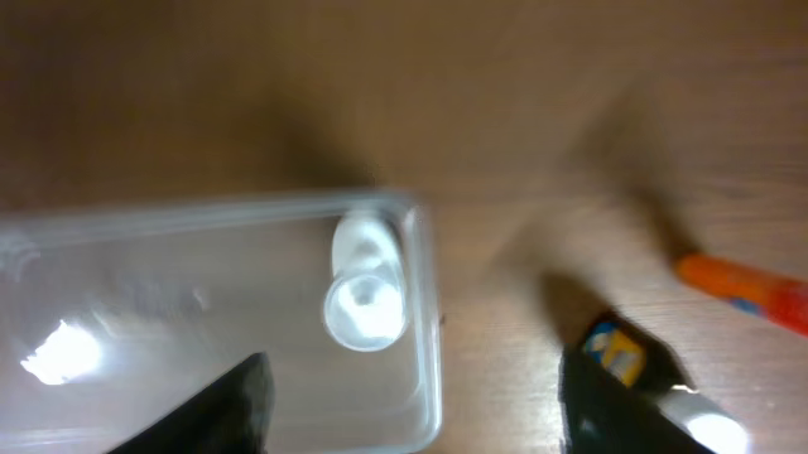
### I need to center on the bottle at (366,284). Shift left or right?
Left.

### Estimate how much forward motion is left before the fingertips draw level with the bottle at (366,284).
About 60 millimetres.

